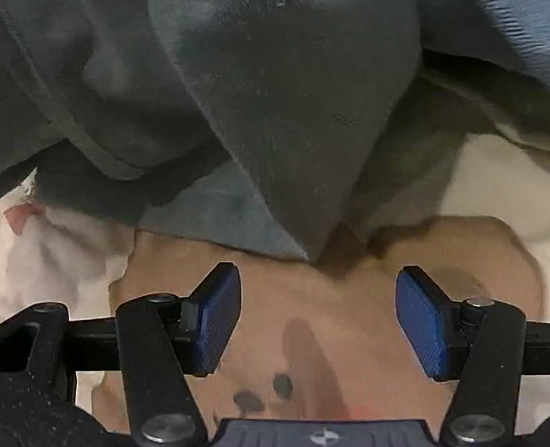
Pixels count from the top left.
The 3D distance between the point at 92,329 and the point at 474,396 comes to 6.4 cm.
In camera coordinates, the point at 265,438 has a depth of 5.8 cm.
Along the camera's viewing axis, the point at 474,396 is 6.2 cm out.
